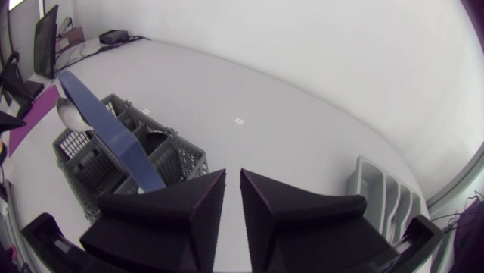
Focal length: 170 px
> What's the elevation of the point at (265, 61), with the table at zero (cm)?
Approx. 4.3 centimetres
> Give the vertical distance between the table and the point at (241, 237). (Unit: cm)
Approx. 0.0 centimetres
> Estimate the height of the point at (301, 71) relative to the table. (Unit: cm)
Approx. 6.1 centimetres
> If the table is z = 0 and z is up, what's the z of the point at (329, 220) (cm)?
Approx. 24.2 centimetres
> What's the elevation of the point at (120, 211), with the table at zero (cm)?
Approx. 23.7 centimetres
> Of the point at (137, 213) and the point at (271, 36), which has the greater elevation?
The point at (137, 213)
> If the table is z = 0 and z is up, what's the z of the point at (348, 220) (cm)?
Approx. 24.2 centimetres
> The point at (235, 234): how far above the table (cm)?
Approx. 0.0 centimetres
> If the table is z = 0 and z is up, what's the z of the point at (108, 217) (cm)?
Approx. 23.3 centimetres
